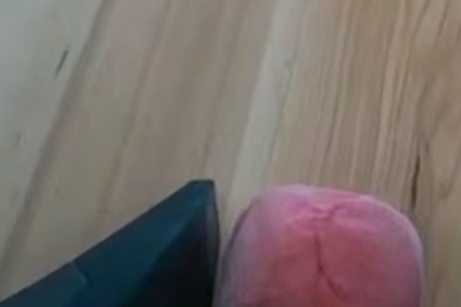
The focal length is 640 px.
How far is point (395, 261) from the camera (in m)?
0.096
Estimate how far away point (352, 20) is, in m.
0.134
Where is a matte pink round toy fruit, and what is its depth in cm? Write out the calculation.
Position in the image: (323, 286)
Opposite edges: (222, 275), (419, 306)
Size in pixels = sqrt((419 - 222)**2 + (306 - 275)**2) = 199 px
Actual size ~ 3.0 cm
Distance = focal length * actual size / size in pixels = 640 * 3.0 / 199 = 9.6 cm
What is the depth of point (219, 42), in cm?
12.7
